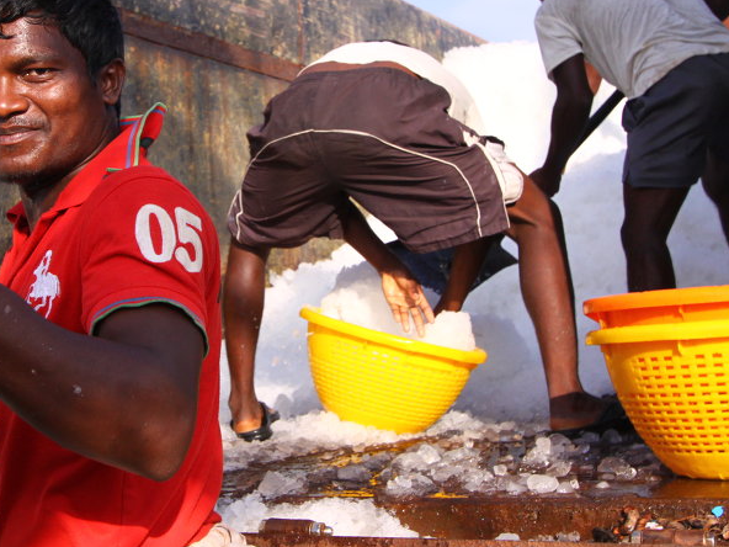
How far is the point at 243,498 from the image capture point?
279cm

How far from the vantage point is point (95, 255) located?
4.22 feet

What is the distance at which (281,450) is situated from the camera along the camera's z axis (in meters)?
3.63

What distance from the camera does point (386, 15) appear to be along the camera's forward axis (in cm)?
803

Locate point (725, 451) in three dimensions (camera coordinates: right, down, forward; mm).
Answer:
(860, 426, 2704)

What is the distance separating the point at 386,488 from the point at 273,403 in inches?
70.7

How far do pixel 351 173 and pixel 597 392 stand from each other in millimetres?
1183

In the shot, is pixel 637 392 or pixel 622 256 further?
pixel 622 256

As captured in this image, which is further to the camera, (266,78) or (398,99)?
(266,78)

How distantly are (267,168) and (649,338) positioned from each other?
1.69 meters

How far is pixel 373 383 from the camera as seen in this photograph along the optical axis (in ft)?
11.9

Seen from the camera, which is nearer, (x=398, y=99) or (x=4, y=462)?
(x=4, y=462)

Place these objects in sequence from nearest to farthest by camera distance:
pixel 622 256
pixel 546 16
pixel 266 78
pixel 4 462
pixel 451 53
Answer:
pixel 4 462 → pixel 546 16 → pixel 622 256 → pixel 266 78 → pixel 451 53

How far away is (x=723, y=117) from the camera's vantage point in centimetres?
398

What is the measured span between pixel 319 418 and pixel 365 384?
13.5 inches

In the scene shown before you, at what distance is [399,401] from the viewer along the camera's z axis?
3639 millimetres

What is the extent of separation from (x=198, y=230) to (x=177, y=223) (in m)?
0.04

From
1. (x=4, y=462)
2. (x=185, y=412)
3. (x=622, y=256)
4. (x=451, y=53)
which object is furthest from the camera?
(x=451, y=53)

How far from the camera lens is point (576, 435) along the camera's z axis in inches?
135

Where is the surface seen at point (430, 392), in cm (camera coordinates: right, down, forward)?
(22, 40, 364)

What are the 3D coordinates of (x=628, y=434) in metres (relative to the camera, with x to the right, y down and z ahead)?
(0.81, 0.50, 3.45)

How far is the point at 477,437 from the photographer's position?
3.53 meters

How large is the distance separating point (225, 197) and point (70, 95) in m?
4.39
